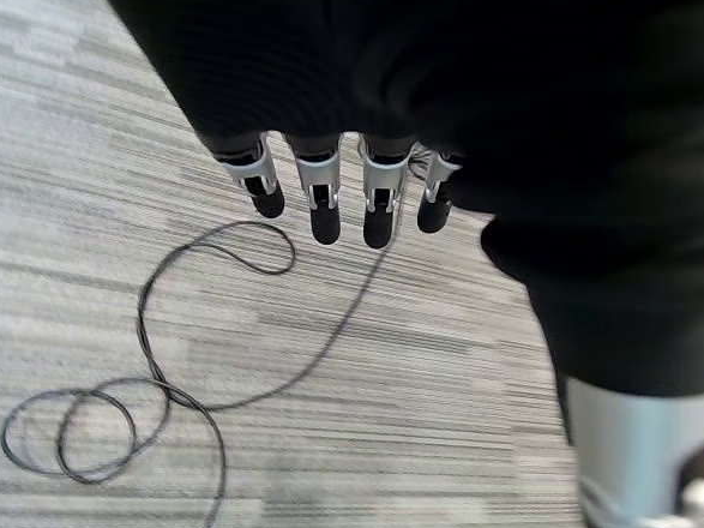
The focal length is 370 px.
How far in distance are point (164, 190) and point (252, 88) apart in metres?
0.775

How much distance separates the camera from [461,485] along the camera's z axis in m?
0.733

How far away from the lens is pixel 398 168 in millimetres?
138

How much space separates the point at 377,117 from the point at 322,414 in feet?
2.287

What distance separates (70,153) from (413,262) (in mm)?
703

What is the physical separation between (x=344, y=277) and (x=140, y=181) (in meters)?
0.435

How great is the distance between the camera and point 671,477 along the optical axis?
0.078m

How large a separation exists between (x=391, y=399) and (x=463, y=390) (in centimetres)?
17.1

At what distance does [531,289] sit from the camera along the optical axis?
7.4 centimetres

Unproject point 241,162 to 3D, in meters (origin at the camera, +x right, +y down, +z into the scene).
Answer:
(-0.039, -0.036, 0.138)

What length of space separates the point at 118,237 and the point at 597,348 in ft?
2.584

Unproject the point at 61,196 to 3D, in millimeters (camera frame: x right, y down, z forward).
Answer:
(-511, -118, 693)

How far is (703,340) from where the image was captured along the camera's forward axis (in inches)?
2.34

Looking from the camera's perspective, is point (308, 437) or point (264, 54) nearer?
point (264, 54)

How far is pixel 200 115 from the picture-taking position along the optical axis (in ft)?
0.290

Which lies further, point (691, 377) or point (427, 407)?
point (427, 407)

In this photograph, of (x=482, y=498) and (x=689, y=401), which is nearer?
(x=689, y=401)

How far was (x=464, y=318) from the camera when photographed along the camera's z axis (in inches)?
33.69

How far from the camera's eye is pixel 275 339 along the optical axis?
0.721 meters

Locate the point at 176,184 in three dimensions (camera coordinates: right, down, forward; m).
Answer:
(-0.347, -0.157, 0.773)

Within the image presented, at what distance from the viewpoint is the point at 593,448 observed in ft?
0.281
